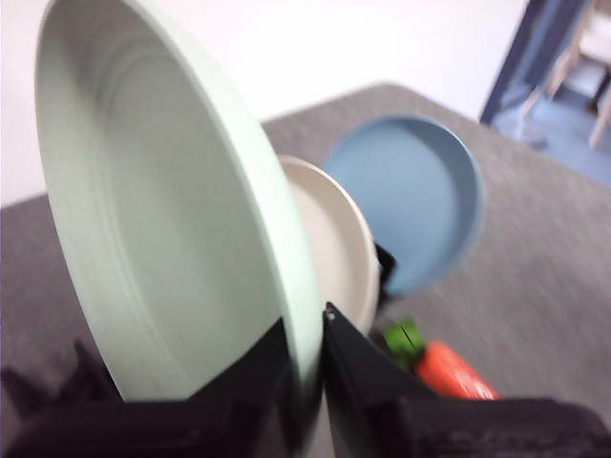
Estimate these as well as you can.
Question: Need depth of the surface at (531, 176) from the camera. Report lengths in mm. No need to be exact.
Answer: 757 millimetres

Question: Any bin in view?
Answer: no

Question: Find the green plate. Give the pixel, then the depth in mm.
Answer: (163, 219), 205 millimetres

